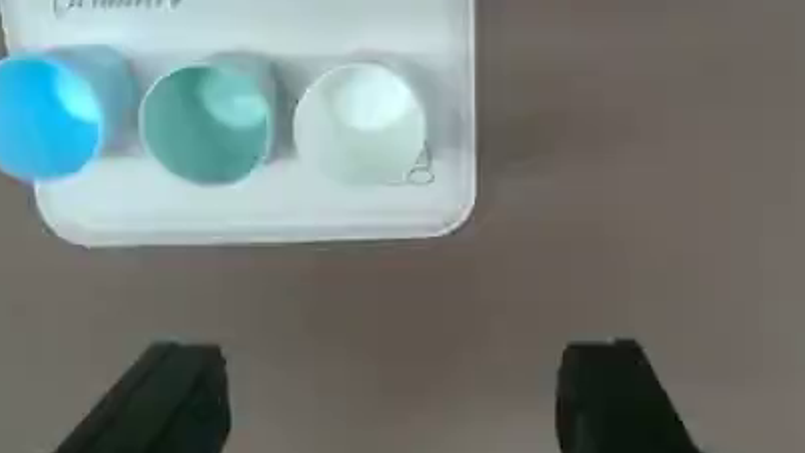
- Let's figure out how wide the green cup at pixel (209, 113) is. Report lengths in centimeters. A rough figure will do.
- I'd estimate 8 centimeters.
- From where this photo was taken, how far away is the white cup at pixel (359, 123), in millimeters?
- I'd say 537 millimeters.
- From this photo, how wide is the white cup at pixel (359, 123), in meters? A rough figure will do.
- Roughly 0.09 meters.
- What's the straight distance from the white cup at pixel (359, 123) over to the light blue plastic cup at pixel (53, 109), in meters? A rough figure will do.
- Best guess: 0.19 meters.
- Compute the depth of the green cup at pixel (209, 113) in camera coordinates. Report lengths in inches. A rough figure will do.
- 20 inches or so.
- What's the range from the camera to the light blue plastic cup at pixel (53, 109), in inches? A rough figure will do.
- It's 19 inches away.
